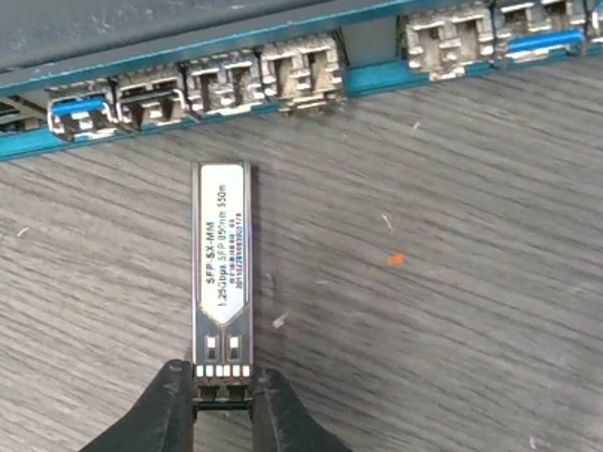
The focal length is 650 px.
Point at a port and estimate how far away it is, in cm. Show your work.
Position in the image: (448, 36)
Edge pixels: (405, 51), (494, 34)
Size in the image = √((494 - 405)² + (51 - 34)²) = 91 px
True size ≈ 1.4 cm
Depth = focal length × true size / size in the image = 650 × 1.4 / 91 = 10.0 cm
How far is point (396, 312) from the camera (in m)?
0.14
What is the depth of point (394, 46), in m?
0.12
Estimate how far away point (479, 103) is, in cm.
13.7
